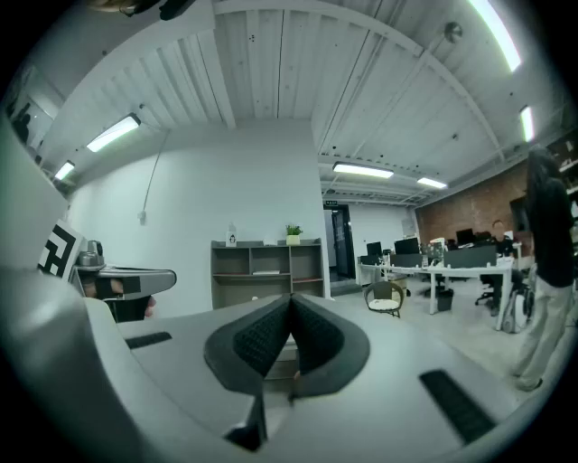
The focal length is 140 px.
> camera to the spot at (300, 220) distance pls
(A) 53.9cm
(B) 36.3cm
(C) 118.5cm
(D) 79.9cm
C
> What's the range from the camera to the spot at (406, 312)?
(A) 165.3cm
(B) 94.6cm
A
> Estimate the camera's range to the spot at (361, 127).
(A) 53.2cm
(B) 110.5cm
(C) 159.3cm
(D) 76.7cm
C
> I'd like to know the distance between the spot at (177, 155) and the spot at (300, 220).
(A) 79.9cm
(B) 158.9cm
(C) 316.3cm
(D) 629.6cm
B
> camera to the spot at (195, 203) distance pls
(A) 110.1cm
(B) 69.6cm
A
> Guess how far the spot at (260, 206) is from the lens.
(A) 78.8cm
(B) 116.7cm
B
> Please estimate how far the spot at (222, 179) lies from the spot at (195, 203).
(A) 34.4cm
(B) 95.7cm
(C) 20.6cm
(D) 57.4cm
A
